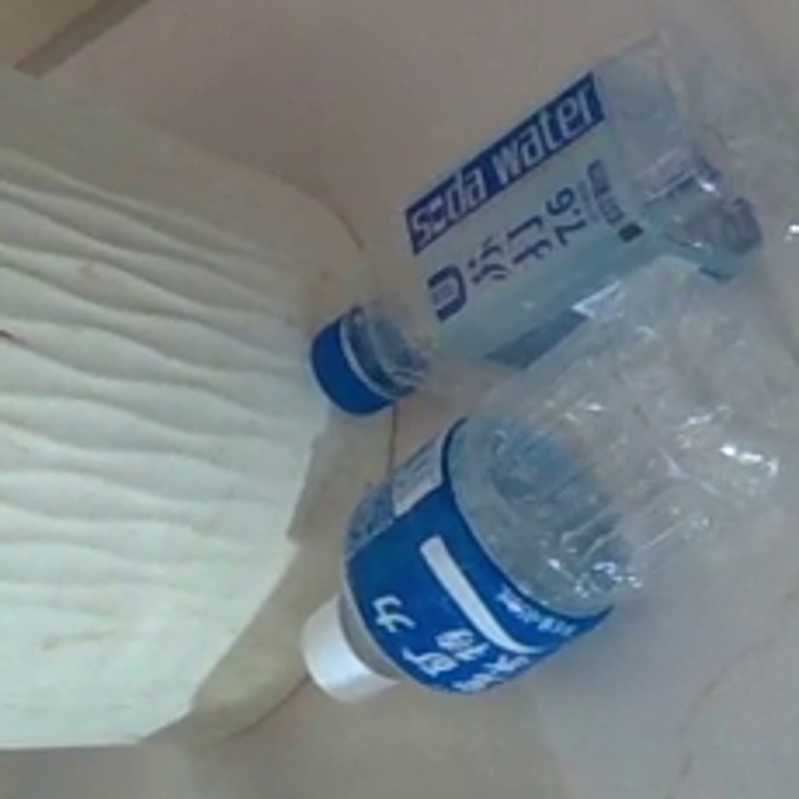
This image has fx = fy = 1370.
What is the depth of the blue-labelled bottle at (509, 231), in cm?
36.8
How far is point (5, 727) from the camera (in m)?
0.394
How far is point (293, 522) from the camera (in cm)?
41.7
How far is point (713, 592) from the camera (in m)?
0.348
